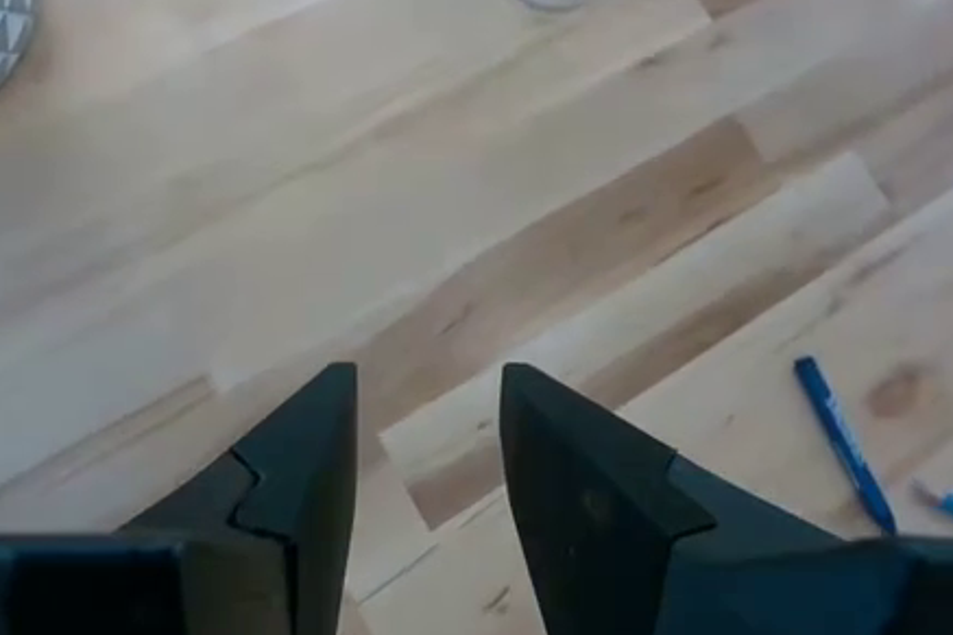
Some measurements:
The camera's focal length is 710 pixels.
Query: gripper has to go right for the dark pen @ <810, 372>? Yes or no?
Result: yes
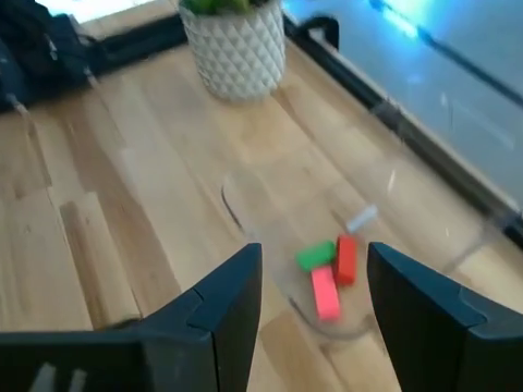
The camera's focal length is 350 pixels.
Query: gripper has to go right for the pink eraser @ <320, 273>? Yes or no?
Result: yes
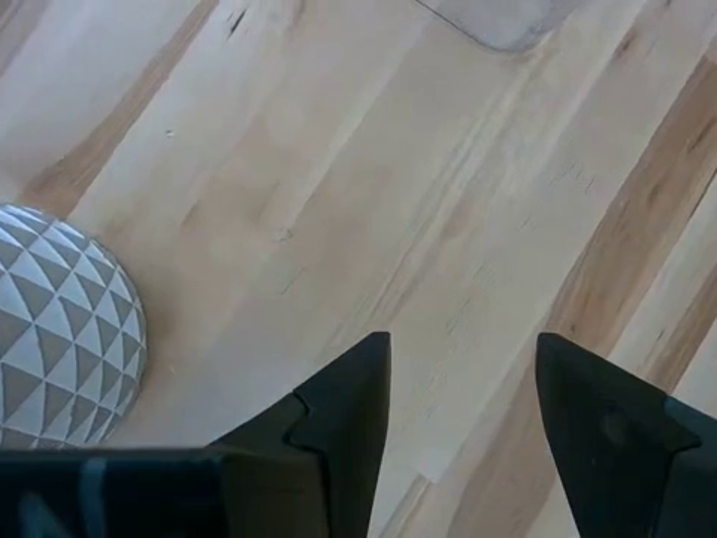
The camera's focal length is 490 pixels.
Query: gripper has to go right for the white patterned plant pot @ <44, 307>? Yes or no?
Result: no
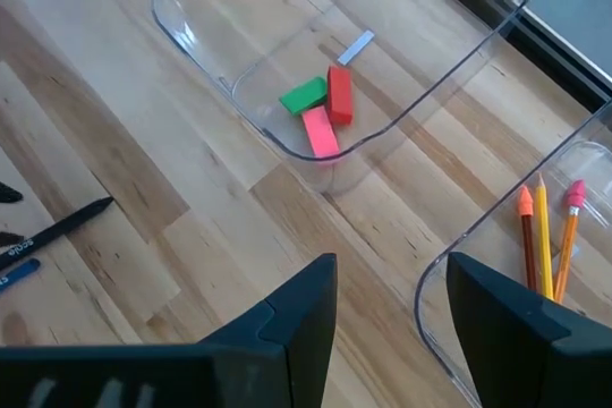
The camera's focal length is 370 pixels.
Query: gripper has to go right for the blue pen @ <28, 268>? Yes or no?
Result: no
